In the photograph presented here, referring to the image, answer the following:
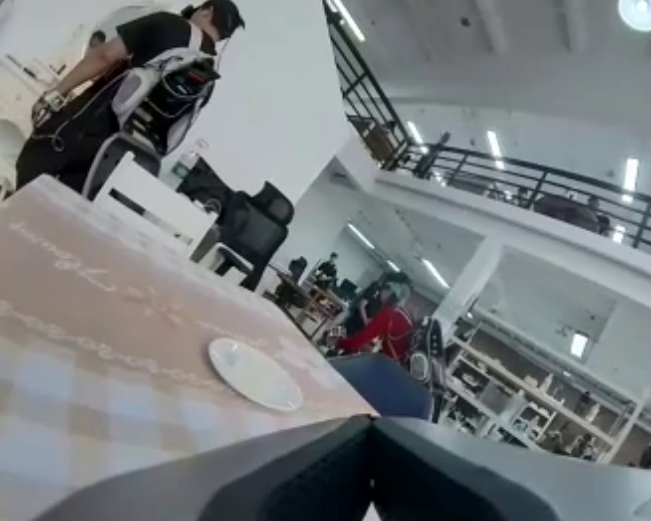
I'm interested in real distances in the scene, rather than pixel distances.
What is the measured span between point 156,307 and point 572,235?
3.414 meters

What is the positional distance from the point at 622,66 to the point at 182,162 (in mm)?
5636

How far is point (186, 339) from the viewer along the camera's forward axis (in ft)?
1.216

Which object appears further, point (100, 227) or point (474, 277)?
point (474, 277)

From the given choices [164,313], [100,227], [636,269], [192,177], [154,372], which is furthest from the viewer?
[636,269]

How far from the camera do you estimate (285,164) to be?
7.404ft

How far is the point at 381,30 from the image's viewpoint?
5.426 meters

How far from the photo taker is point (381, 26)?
5326 mm

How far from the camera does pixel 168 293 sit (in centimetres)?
46.2

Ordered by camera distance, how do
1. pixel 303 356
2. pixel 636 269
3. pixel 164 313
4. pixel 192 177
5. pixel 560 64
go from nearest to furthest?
1. pixel 164 313
2. pixel 303 356
3. pixel 192 177
4. pixel 636 269
5. pixel 560 64

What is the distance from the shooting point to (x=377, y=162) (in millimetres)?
4718

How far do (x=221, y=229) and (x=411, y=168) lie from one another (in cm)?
413.8

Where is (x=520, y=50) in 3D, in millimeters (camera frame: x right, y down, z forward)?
(3187, -3693, 3907)

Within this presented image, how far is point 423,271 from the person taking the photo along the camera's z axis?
5.073 meters

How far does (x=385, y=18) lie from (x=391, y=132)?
2775mm

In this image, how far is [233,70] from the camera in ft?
5.825

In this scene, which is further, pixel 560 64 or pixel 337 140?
pixel 560 64

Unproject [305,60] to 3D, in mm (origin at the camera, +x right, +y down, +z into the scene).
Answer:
(-185, -1483, 2036)

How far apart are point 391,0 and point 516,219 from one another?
16.157 feet

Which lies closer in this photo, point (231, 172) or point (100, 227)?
point (100, 227)

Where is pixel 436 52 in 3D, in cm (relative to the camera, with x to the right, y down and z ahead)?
(203.2, -410.7, 496.2)

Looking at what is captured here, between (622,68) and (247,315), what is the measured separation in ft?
18.724

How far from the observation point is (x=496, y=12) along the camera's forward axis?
12.120 feet
